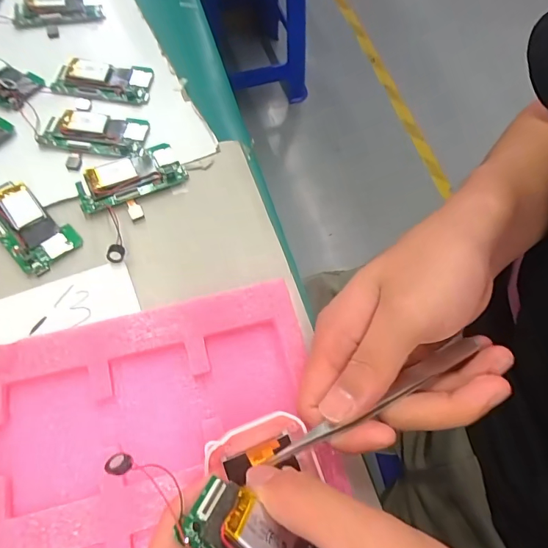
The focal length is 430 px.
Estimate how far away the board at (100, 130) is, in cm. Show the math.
Edge pixels: (46, 125), (144, 141)
Physical span ≈ 7.2 cm
Span in the image = √((144 - 46)² + (141 - 125)²) = 99 px
Depth = focal length × physical span / span in the image = 430 × 7.2 / 99 = 31.3 cm
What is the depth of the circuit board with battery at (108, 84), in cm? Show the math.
Edge pixels: (57, 75), (150, 88)
Physical span ≈ 7.4 cm
Span in the image = √((150 - 57)² + (88 - 75)²) = 94 px
Depth = focal length × physical span / span in the image = 430 × 7.4 / 94 = 33.9 cm
